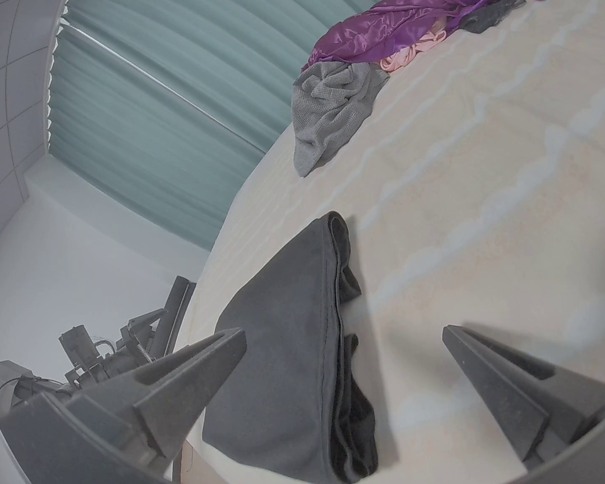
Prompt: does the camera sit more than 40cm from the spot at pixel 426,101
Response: No

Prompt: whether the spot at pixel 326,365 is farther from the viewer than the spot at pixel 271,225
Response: No

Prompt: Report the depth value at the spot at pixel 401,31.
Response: Approx. 24.1cm

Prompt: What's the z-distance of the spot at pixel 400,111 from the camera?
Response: Approx. 21.8cm

